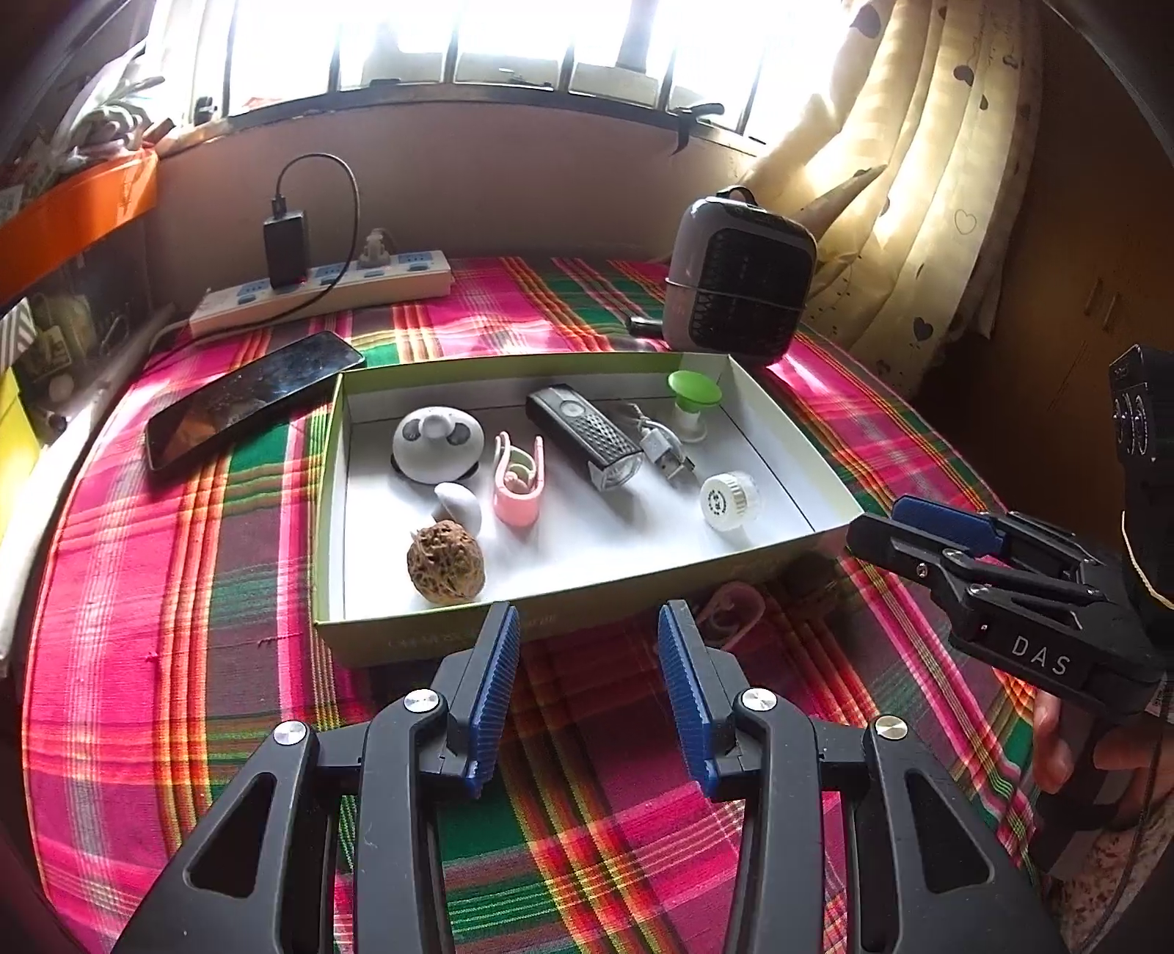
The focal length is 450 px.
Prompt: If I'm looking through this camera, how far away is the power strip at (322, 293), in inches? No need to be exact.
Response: 12

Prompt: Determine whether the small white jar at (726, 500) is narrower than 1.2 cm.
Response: No

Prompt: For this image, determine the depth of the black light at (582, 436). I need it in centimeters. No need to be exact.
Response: 22

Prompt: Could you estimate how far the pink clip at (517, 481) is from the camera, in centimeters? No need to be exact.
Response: 20

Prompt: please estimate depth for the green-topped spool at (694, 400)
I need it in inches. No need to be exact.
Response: 10

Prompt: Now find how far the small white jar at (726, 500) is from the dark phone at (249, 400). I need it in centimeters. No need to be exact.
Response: 28

